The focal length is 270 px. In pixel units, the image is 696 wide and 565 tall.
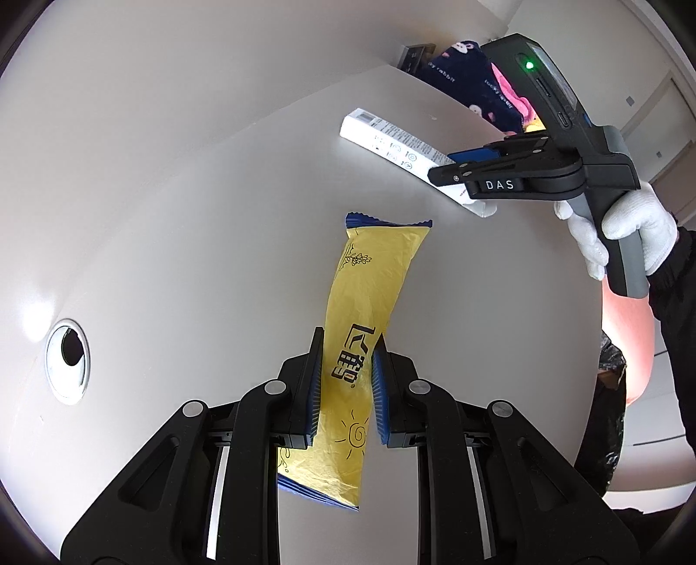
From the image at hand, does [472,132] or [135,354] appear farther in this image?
[472,132]

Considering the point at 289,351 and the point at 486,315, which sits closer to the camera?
the point at 289,351

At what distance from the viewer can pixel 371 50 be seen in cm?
29.2

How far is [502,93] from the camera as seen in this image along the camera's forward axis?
14.99 inches

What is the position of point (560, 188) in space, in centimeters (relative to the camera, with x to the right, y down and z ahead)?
(11.2, -4.7, 10.4)

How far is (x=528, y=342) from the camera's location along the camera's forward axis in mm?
192

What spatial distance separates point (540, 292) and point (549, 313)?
2.4 cm

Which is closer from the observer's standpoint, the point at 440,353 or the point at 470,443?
the point at 470,443

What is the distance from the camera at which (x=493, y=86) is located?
37.4 centimetres

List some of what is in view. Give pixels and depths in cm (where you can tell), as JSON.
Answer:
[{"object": "yellow wrapper", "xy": [370, 304], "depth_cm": 10.7}, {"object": "black bag", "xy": [611, 391]}]

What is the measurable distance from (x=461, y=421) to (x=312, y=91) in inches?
13.03

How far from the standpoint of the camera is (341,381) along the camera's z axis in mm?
98

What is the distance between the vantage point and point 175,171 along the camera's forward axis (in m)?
0.18

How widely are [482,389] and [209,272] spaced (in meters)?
0.20

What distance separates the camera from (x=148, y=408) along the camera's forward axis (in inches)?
4.43

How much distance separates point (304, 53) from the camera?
9.69 inches

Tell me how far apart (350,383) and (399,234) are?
6.6cm

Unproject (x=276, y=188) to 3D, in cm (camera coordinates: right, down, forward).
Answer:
(-5.5, -6.7, 19.1)
